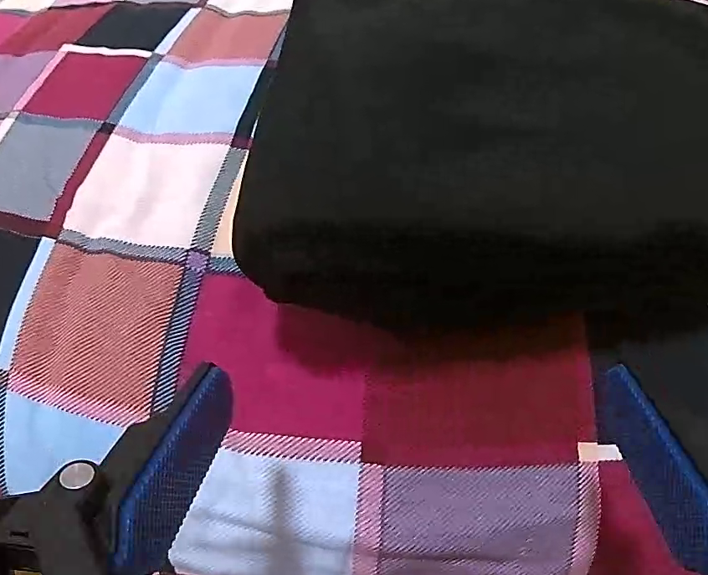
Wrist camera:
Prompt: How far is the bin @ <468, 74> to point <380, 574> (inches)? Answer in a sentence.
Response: I can't tell, because I don't see any bin.

